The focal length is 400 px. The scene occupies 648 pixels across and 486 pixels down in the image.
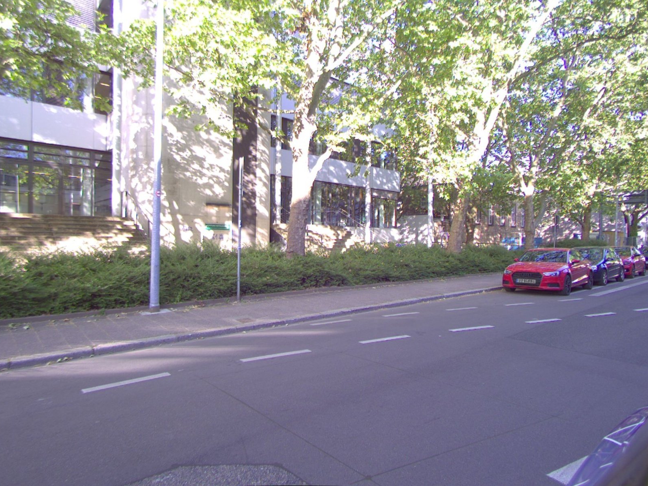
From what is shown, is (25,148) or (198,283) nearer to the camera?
(198,283)

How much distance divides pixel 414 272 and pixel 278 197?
374 inches

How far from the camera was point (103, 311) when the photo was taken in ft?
23.8

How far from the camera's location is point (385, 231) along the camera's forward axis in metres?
34.0

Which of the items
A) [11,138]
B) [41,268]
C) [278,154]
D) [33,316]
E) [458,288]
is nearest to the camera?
[33,316]

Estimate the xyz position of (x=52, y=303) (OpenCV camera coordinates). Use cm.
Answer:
(-484, 103, 683)

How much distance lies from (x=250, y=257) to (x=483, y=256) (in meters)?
11.7

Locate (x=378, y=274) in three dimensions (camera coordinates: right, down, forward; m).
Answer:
(1.72, 0.96, 13.06)

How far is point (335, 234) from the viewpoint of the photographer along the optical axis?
72.8ft

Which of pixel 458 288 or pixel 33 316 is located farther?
pixel 458 288

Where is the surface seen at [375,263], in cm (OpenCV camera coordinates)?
(168, 64, 1354)

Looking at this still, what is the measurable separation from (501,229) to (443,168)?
4238 centimetres

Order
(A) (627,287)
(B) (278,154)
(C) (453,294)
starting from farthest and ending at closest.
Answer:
1. (B) (278,154)
2. (A) (627,287)
3. (C) (453,294)

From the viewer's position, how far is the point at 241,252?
11302mm

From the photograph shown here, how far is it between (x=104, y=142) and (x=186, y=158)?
537cm

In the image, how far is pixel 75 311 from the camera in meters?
6.99

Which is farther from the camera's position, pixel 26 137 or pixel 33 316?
pixel 26 137

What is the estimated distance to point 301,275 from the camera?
10804 mm

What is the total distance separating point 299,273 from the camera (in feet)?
35.1

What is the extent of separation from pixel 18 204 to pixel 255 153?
35.0ft

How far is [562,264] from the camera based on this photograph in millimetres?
12707

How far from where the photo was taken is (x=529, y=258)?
45.8 ft

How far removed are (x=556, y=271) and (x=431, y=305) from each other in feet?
16.1
